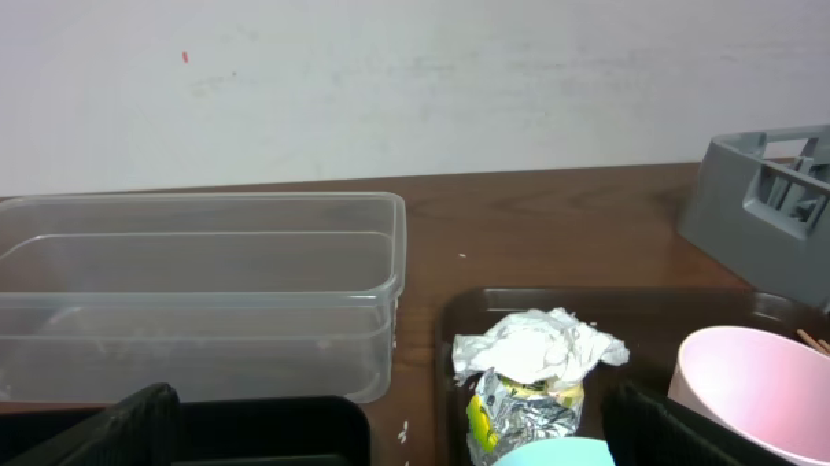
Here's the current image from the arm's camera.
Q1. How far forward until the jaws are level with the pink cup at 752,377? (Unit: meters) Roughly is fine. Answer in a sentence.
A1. Projected onto the approach axis, the distance from the fingertips to the pink cup at 752,377 comes to 0.10 m.

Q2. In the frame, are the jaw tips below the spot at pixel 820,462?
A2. No.

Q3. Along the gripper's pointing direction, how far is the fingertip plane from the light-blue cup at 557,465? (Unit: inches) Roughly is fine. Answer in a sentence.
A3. The axial distance from the jaws to the light-blue cup at 557,465 is 3 in.

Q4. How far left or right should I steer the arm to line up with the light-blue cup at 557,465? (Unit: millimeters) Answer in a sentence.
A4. The lateral offset of the light-blue cup at 557,465 from the gripper fingertips is 77 mm right.

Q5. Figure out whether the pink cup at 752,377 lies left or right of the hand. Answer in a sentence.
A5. From the hand's current position, the pink cup at 752,377 is to the right.

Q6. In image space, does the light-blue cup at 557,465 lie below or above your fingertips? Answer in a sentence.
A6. In the picture, the light-blue cup at 557,465 is below the fingertips.

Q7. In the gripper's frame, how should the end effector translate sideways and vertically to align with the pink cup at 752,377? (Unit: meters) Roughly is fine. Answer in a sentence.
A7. Aligning the claw with the pink cup at 752,377 in the gripper frame takes 0.18 m right and 0.09 m down.

